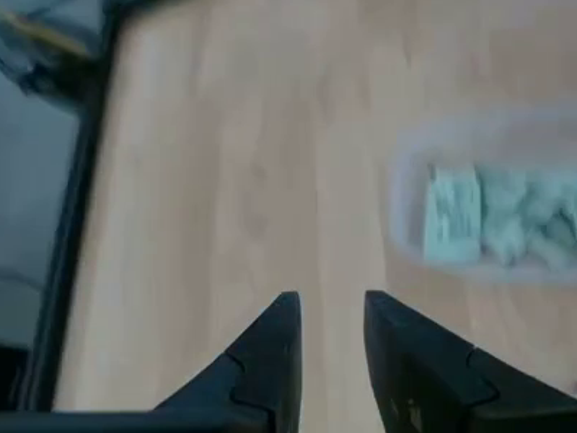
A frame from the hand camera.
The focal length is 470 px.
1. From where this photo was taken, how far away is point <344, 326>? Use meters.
Approx. 0.307m
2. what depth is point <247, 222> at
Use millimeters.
Approx. 375mm
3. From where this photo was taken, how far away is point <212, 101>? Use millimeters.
Approx. 449mm
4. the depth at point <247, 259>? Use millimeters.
Approx. 362mm
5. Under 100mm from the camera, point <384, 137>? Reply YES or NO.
NO
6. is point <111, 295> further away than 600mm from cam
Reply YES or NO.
NO
